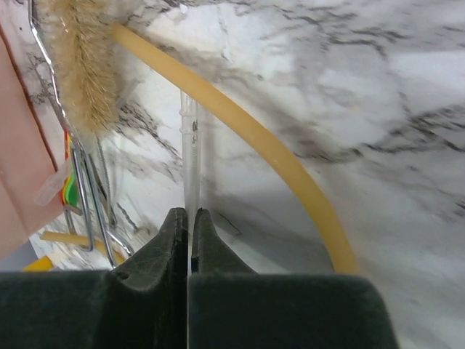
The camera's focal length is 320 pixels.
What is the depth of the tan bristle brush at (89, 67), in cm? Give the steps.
Real size ≈ 2.4 cm
Endpoints: (55, 70), (113, 66)
Apparent size = √((113 - 55)² + (70 - 66)²) = 58 px
Depth = focal length · real size / apparent size = 320 · 2.4 / 58 = 13.2 cm
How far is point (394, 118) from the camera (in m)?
0.082
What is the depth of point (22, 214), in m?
0.234
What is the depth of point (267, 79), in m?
0.102
